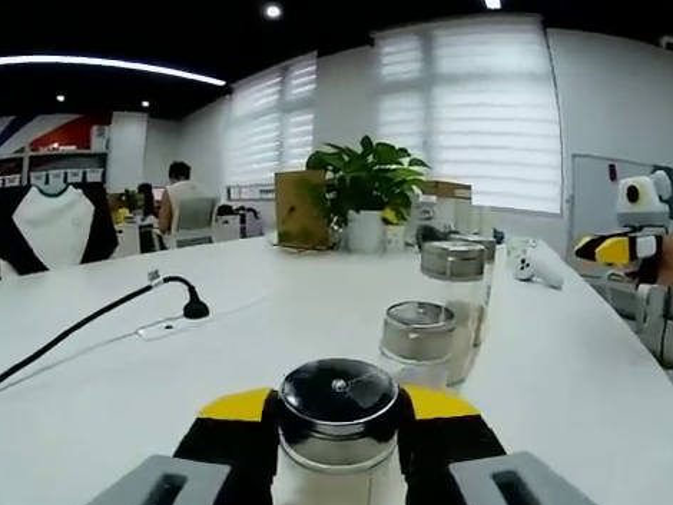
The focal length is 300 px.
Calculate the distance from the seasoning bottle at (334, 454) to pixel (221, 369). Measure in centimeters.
Straight line: 20.0 cm.

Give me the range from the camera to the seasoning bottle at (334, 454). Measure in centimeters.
Estimated at 8.5 cm.

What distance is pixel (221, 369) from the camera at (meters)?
It's 0.250 m away.

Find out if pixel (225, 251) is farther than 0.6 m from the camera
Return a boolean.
True

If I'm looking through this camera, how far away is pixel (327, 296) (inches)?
Looks like 19.0 in.

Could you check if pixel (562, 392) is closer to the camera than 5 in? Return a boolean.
False

